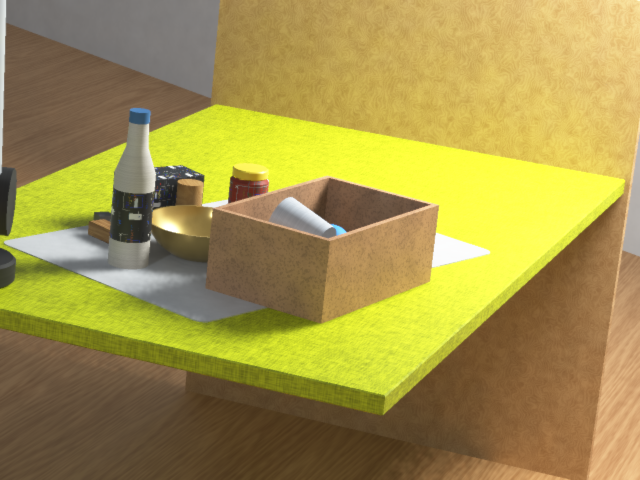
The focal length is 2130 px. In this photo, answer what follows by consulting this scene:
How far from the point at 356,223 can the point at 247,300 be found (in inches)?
11.71

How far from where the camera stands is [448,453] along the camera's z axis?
13.798ft

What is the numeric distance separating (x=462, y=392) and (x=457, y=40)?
693 mm

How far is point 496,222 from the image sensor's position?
358.0cm

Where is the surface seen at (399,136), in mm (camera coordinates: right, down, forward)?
(153, -199, 4103)

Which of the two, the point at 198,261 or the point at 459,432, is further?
the point at 459,432

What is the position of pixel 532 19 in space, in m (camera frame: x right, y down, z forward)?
(0.394, -0.409, 3.957)

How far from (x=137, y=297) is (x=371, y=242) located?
1.114 ft

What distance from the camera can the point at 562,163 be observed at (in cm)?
400.0

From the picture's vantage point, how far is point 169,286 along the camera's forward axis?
3.054 meters

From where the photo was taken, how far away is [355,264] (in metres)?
3.004

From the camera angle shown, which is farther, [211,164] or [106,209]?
[211,164]

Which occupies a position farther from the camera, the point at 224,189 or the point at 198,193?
the point at 224,189

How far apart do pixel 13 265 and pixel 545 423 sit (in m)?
1.471

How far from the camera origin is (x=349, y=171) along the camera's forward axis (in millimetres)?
3813

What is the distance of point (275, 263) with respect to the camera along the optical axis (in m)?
2.987

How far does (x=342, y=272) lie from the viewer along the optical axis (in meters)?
2.978
